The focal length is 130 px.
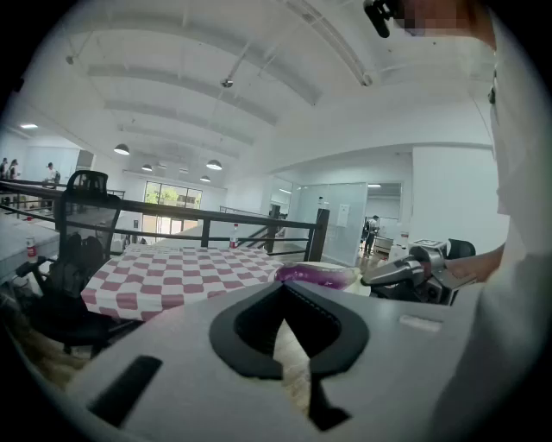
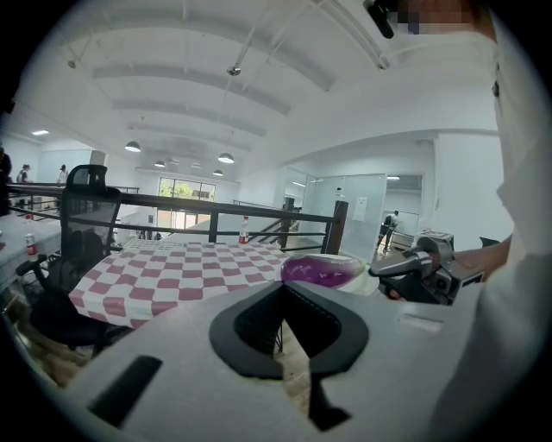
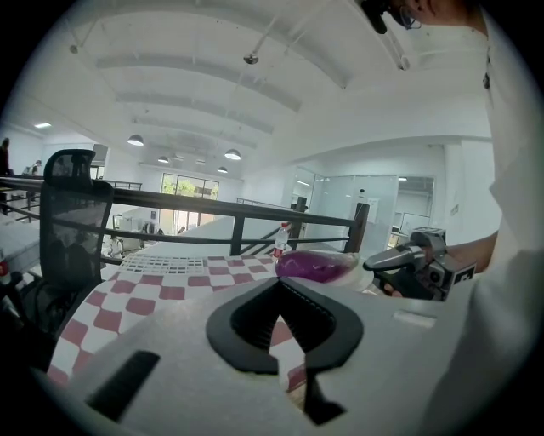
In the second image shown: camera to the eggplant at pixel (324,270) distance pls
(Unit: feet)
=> ~0.5 ft.
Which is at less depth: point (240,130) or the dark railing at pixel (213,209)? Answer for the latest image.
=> The dark railing at pixel (213,209).
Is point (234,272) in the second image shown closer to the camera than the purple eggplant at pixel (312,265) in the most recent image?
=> No.
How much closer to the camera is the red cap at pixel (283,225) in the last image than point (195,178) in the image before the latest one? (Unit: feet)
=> 17.5 ft.
